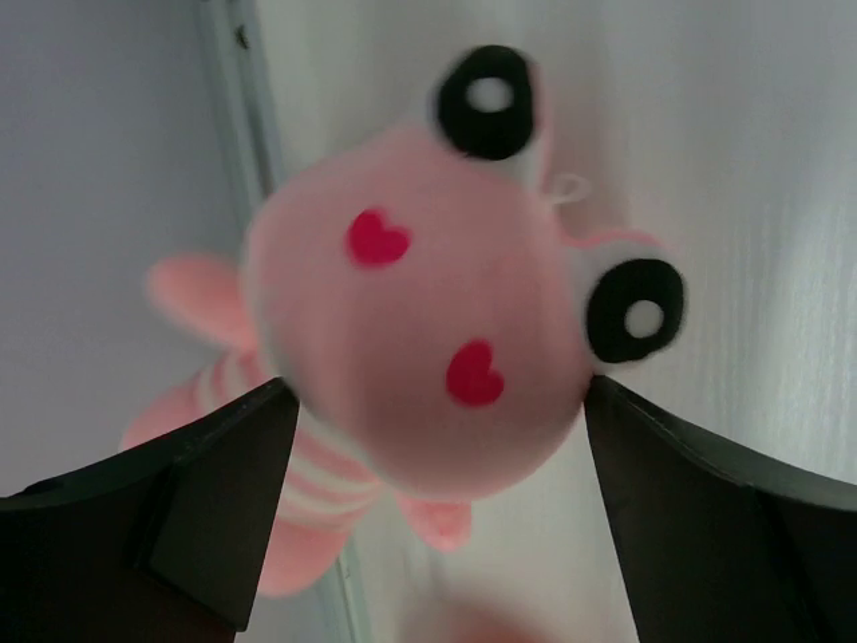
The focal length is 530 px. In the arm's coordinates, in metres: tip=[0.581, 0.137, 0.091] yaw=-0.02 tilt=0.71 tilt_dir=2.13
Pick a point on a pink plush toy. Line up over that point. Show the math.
Pink plush toy: pixel (415, 291)
Where the gripper would land: (438, 389)
Error right in the picture ≈ 0.003 m
Error up in the picture ≈ 0.033 m
Picture right, in the arm's axes = (cos(yaw), sin(yaw)) = (cos(-0.02), sin(-0.02)) = (1.000, -0.020)
Picture up, in the arm's axes = (-sin(yaw), cos(yaw)) = (0.020, 1.000)
Move = error right × picture right + error up × picture up = 0.003 × (1.000, -0.020) + 0.033 × (0.020, 1.000) = (0.004, 0.033) m
Target = tip + move = (0.581, 0.137) + (0.004, 0.033) = (0.585, 0.170) m
Length of the move = √(0.004² + 0.033²) = 0.033 m
Lined up to begin with (within 0.02 m)? 0.033 ≥ 0.02, so no
